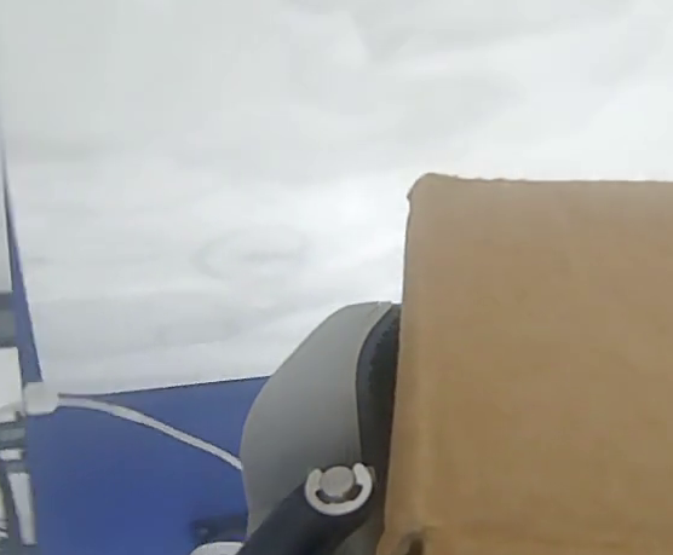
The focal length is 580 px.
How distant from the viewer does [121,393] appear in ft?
1.879

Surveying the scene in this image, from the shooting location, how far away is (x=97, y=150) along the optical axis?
0.692ft

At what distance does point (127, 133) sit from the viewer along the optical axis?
0.205 meters

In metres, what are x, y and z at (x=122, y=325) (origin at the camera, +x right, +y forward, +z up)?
(-0.135, 0.384, -0.031)

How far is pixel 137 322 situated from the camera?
1.262 ft

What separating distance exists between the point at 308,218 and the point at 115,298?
4.98 inches

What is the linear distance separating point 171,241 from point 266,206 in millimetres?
51

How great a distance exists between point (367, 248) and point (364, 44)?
160mm

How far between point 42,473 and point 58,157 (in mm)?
442

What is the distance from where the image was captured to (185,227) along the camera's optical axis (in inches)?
10.79

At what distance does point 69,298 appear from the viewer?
0.327 m

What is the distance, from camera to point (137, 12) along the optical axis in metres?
0.159

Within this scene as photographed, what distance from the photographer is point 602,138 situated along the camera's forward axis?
0.851 ft

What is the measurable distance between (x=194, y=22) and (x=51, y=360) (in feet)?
1.085

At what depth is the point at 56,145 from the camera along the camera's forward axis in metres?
0.204

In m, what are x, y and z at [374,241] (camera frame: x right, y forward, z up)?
(0.021, 0.326, 0.020)

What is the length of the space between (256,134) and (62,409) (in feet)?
1.467

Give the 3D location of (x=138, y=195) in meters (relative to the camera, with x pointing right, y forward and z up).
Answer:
(-0.076, 0.243, 0.031)
